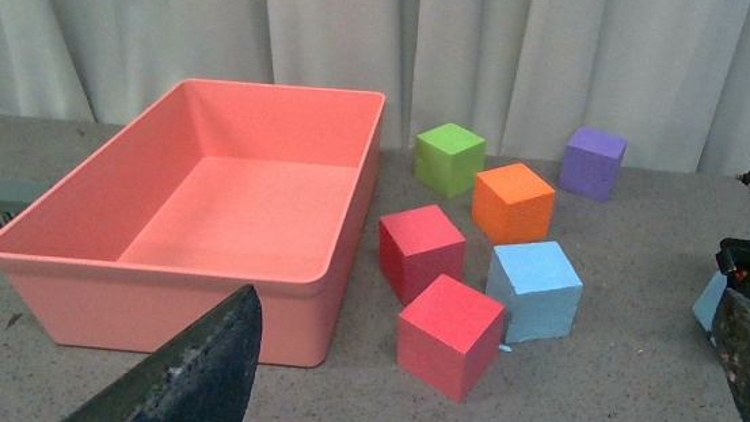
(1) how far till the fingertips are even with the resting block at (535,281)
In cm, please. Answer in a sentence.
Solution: To be level with the resting block at (535,281), the gripper must still advance 27.2 centimeters.
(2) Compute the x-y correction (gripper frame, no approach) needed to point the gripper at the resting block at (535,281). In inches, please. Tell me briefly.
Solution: You'd move 2.9 inches to the right and 7.9 inches down.
